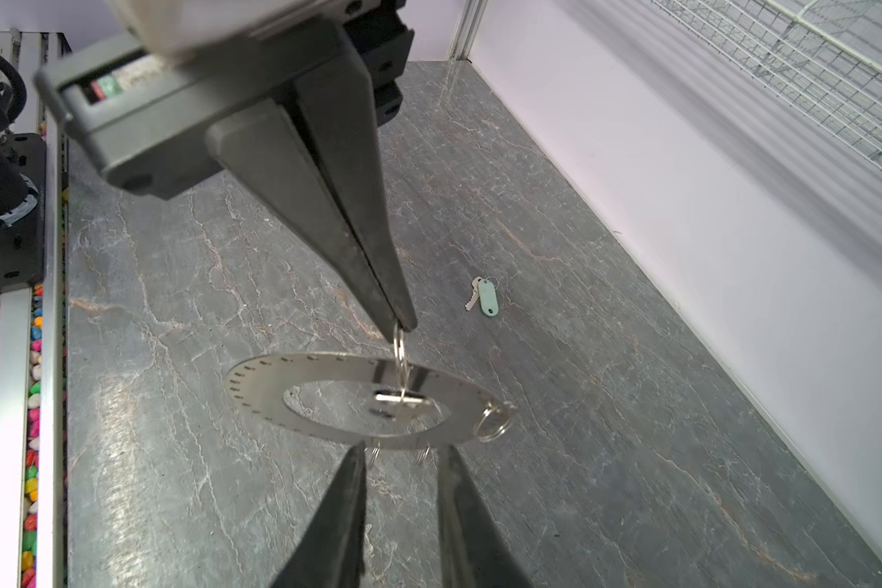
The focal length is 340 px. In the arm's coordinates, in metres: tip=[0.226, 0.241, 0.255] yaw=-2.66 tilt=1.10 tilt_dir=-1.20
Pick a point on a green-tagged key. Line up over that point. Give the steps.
Green-tagged key: at (485, 288)
Where the gripper would land: (332, 515)
Gap right in the image ≈ 0.167 m
Gap up in the image ≈ 0.233 m
Image right, in the arm's axes = (cos(yaw), sin(yaw)) = (cos(-2.66), sin(-2.66)) = (-0.886, -0.463)
Image up, in the arm's axes = (-sin(yaw), cos(yaw)) = (0.463, -0.886)
Move = gap right × image right + gap up × image up = 0.167 × (-0.886, -0.463) + 0.233 × (0.463, -0.886) = (-0.040, -0.284) m
Target = tip + move = (0.226, 0.241) + (-0.040, -0.284) = (0.186, -0.043) m
Distance to move = √((-0.040)² + (-0.284)²) = 0.287 m
Lined up to begin with (within 0.02 m)? 0.287 ≥ 0.02, so no
